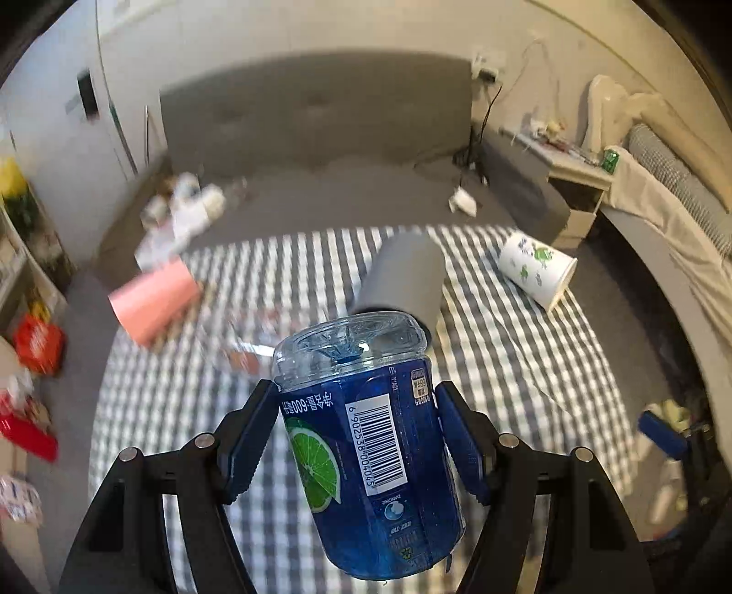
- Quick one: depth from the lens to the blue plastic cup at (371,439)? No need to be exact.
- 4 inches from the camera.
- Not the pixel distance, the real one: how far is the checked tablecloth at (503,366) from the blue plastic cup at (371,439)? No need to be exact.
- About 8 inches apart.
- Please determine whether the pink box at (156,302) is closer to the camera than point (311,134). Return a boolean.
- true
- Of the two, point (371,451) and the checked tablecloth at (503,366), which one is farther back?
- The checked tablecloth at (503,366), by depth.
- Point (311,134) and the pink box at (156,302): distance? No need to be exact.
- 34 inches
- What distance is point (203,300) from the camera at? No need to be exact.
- The camera is 11 inches from point (203,300).
